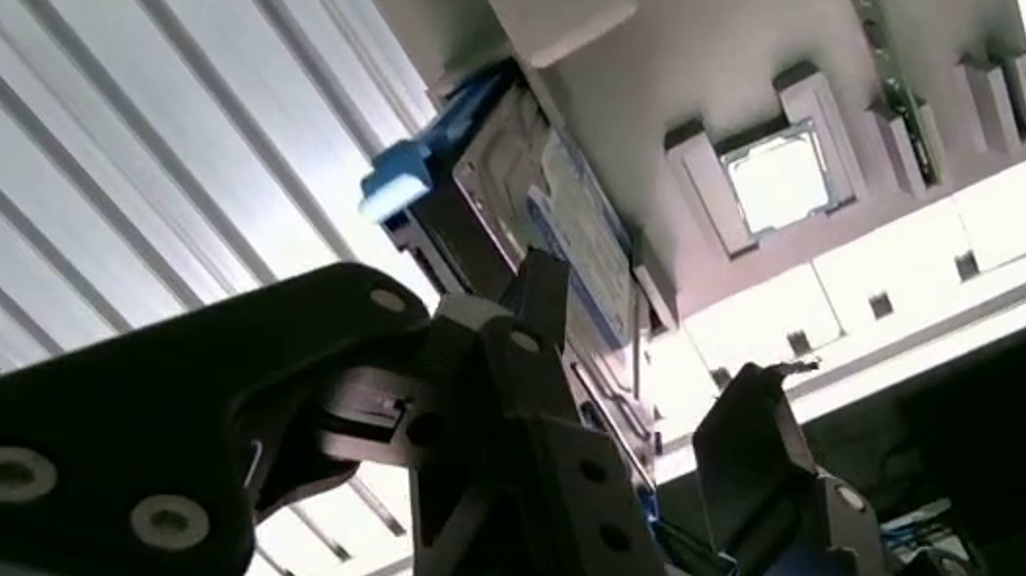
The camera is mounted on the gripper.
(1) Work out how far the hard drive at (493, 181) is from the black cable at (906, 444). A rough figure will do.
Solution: About 1299 millimeters.
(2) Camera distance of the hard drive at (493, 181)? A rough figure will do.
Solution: About 189 millimeters.
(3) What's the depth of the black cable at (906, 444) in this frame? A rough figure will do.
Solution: About 1345 millimeters.
